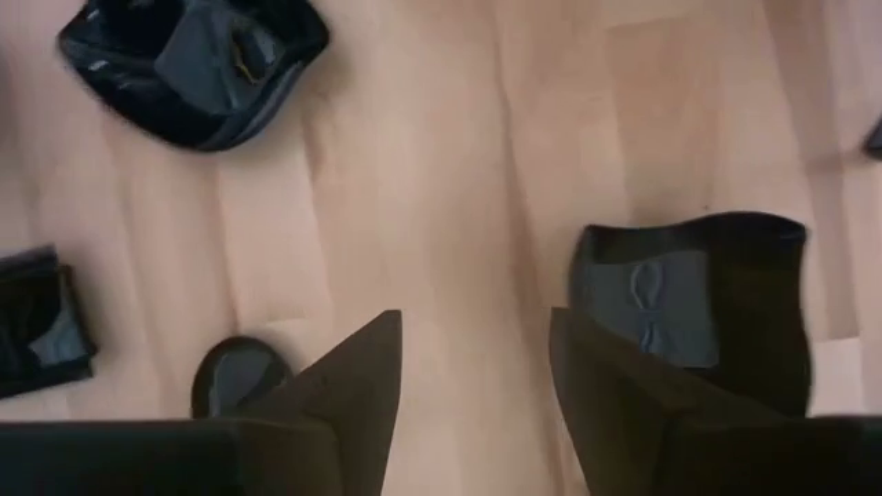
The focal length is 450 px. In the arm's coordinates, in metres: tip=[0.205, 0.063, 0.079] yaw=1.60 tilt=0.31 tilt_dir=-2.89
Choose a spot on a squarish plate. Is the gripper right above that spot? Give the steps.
Squarish plate: pixel (696, 303)
Spot straight below the gripper: (477, 282)
Error right in the image ~ 0.095 m
Error up in the image ~ -0.009 m
Image right, in the arm's axes = (cos(yaw), sin(yaw)) = (cos(1.60), sin(1.60)) = (-0.029, 1.000)
Image up, in the arm's axes = (-sin(yaw), cos(yaw)) = (-1.000, -0.029)
Move = error right * image right + error up * image up = 0.095 * (-0.029, 1.000) + (-0.009) * (-1.000, -0.029) = (0.006, 0.095) m
Goal = tip + move = (0.205, 0.063) + (0.006, 0.095) = (0.211, 0.158) m
Distance to move = sqrt(0.006**2 + 0.095**2) = 0.095 m
Lined up (within 0.02 m)? 0.095 >= 0.02, so no
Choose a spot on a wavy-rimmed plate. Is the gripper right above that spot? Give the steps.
Wavy-rimmed plate: pixel (193, 62)
Spot straight below the gripper: (477, 282)
Error right in the image ~ -0.116 m
Error up in the image ~ 0.092 m
Image right, in the arm's axes = (cos(yaw), sin(yaw)) = (cos(1.60), sin(1.60)) = (-0.029, 1.000)
Image up, in the arm's axes = (-sin(yaw), cos(yaw)) = (-1.000, -0.029)
Move = error right * image right + error up * image up = -0.116 * (-0.029, 1.000) + 0.092 * (-1.000, -0.029) = (-0.089, -0.119) m
Goal = tip + move = (0.205, 0.063) + (-0.089, -0.119) = (0.116, -0.056) m
Distance to move = sqrt((-0.089)**2 + (-0.119)**2) = 0.149 m
Lined up (within 0.02 m)? 0.149 >= 0.02, so no
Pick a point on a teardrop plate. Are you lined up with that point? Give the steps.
Teardrop plate: pixel (237, 375)
Spot straight below the gripper: (477, 282)
Error right in the image ~ -0.107 m
Error up in the image ~ -0.042 m
Image right, in the arm's axes = (cos(yaw), sin(yaw)) = (cos(1.60), sin(1.60)) = (-0.029, 1.000)
Image up, in the arm's axes = (-sin(yaw), cos(yaw)) = (-1.000, -0.029)
Move = error right * image right + error up * image up = -0.107 * (-0.029, 1.000) + (-0.042) * (-1.000, -0.029) = (0.045, -0.106) m
Goal = tip + move = (0.205, 0.063) + (0.045, -0.106) = (0.250, -0.043) m
Distance to move = sqrt(0.045**2 + (-0.106)**2) = 0.115 m
Lined up (within 0.02 m)? 0.115 >= 0.02, so no
